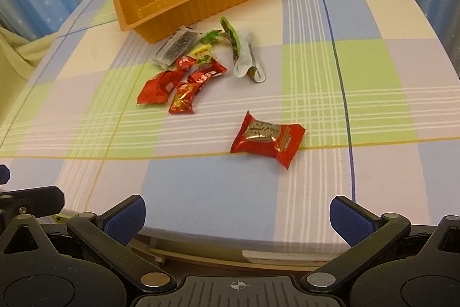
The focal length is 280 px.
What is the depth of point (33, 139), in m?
0.394
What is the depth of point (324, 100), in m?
0.316
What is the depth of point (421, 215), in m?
0.215
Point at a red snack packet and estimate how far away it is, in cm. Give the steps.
Location: (279, 142)
Edge pixels: (239, 131), (297, 148)
Apparent size = sqrt((297 - 239)**2 + (148 - 131)**2) = 60 px
True size ~ 6.1 cm
Depth = focal length * true size / apparent size = 280 * 6.1 / 60 = 28.5 cm
